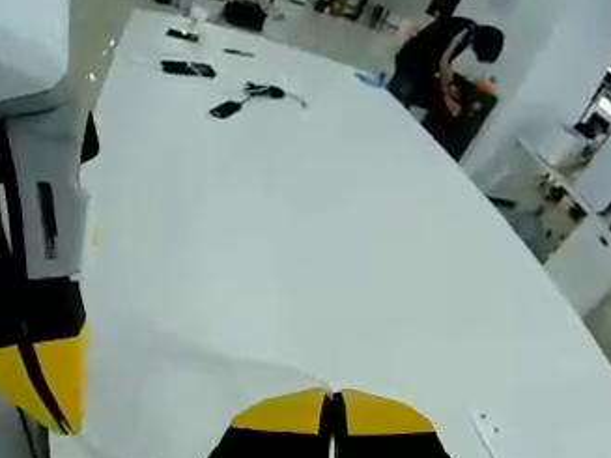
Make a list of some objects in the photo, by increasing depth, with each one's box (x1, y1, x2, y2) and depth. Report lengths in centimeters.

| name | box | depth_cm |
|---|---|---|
| black cable | [209, 82, 308, 120] | 109.9 |
| black bag | [222, 0, 267, 32] | 459.0 |

